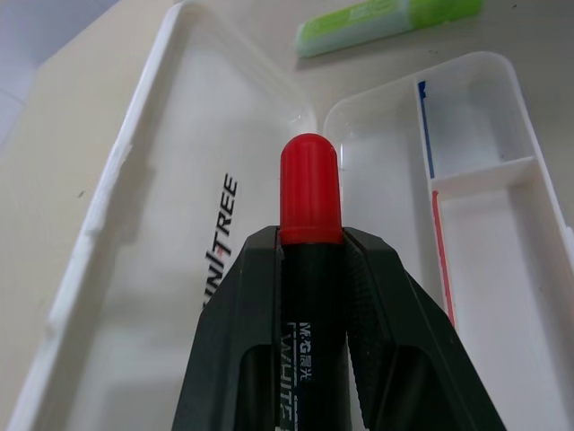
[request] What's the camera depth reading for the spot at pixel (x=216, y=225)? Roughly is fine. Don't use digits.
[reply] twelve centimetres
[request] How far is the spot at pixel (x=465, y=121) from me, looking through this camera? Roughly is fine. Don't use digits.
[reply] sixteen centimetres
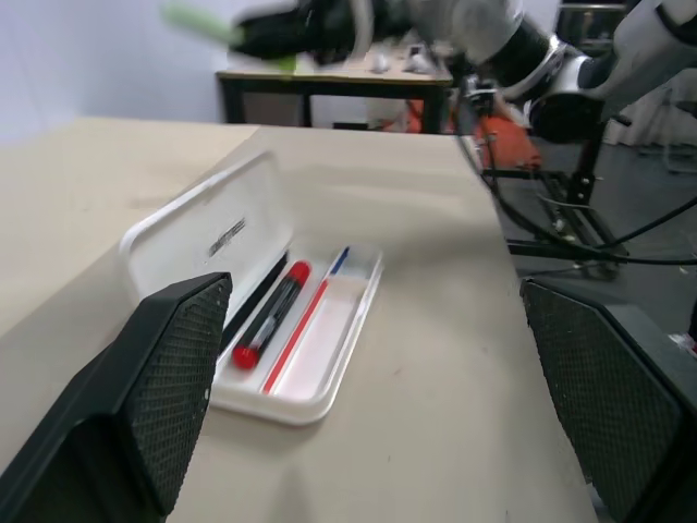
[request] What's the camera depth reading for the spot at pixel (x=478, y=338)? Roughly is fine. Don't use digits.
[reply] twenty-nine centimetres
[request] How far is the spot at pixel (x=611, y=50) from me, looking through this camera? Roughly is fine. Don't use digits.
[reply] thirty-five centimetres
